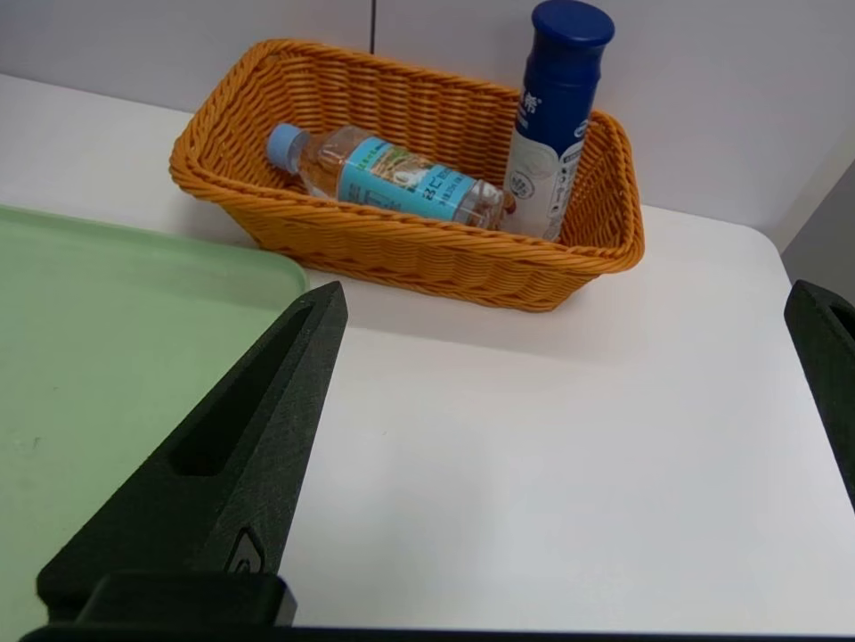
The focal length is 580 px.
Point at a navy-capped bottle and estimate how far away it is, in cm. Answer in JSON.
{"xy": [574, 29], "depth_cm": 32.5}
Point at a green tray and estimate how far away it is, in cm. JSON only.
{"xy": [103, 317], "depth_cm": 34.8}
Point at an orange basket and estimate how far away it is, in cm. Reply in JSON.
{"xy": [321, 87], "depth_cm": 46.0}
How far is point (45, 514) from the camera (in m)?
0.27
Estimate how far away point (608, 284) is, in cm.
47.1
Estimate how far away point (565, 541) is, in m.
0.32
